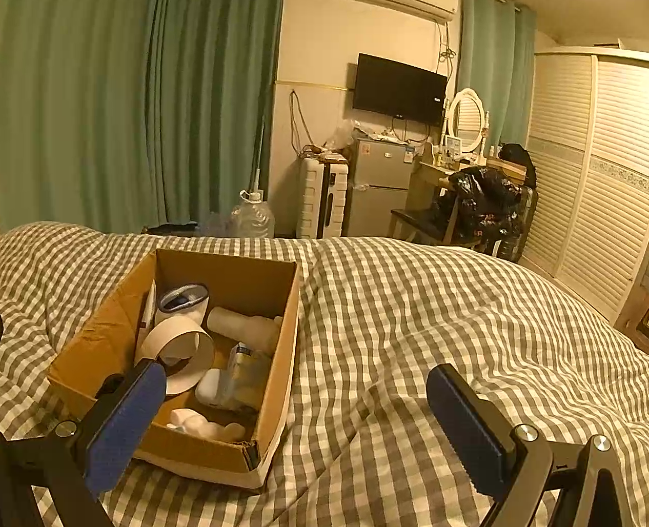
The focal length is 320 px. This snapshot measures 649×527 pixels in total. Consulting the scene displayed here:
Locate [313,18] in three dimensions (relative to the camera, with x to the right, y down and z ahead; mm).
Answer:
(-30, -1760, 1777)

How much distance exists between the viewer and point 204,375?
0.997ft

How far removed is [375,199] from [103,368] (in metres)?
1.988

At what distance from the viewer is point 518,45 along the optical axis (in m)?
1.960

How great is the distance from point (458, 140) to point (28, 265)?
2.622m

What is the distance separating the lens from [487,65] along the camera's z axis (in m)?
2.032

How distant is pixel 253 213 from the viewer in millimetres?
1751

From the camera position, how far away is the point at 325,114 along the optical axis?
2.108m

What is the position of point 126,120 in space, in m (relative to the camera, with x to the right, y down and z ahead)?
(-1.223, -0.924, 1.565)

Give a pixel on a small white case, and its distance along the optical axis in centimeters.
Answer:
(209, 384), 29.3 centimeters

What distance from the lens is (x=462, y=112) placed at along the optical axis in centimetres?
218.7

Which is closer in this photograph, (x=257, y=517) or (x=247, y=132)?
(x=257, y=517)

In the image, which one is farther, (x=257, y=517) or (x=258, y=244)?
(x=258, y=244)

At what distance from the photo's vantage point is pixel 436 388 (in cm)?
10.2

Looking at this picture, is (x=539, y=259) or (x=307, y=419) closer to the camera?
(x=307, y=419)

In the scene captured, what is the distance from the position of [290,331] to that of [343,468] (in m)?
0.136

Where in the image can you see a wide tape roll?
(174, 343)

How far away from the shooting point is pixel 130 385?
78mm

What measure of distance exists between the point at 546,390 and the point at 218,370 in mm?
344
